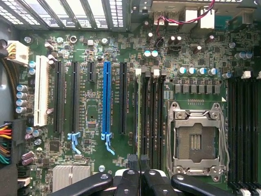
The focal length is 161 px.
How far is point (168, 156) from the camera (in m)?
0.21
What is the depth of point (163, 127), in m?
0.21
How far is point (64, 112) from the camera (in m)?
0.21
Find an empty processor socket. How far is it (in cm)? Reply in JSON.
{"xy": [197, 141], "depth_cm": 20.9}
